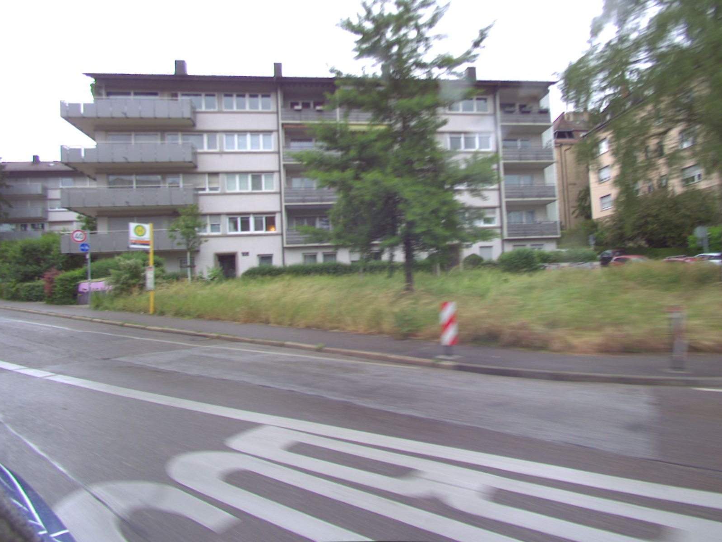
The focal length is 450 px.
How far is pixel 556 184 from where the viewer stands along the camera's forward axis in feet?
110

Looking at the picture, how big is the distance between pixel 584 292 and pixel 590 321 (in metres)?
4.49

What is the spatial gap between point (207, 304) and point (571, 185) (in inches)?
2459

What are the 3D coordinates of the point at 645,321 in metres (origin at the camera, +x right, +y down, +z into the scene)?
(5.21, 0.90, 8.02)

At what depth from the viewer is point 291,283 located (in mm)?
14911

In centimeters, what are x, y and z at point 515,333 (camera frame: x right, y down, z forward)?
(297, 117, 854)

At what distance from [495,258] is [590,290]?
19.2 metres

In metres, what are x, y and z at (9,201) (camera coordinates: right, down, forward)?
(-44.28, -8.54, 58.83)

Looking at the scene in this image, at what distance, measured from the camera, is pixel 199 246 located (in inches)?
1226

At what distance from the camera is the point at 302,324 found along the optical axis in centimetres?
1060

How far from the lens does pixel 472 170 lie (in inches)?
552

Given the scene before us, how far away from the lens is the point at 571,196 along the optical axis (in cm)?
6453

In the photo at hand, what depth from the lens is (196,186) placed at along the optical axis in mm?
30915

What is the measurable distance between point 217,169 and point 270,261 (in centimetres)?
757

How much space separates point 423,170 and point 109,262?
14.9 metres

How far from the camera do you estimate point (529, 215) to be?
116 feet

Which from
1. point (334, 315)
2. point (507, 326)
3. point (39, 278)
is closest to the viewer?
point (507, 326)

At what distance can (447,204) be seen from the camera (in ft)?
42.3

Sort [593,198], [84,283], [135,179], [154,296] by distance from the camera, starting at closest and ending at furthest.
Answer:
[154,296]
[84,283]
[135,179]
[593,198]

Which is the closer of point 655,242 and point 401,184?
point 401,184

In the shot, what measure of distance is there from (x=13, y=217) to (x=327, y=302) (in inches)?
2522

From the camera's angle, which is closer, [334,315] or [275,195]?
[334,315]
